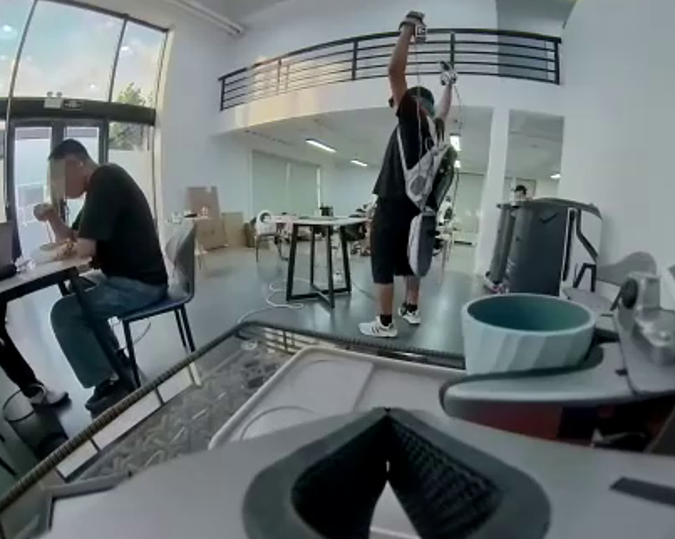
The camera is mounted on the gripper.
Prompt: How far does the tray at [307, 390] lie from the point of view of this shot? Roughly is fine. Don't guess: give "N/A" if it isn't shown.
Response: 0.3 m

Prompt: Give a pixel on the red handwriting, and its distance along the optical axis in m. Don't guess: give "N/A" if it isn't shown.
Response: N/A

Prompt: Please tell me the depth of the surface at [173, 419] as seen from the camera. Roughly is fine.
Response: 0.3 m

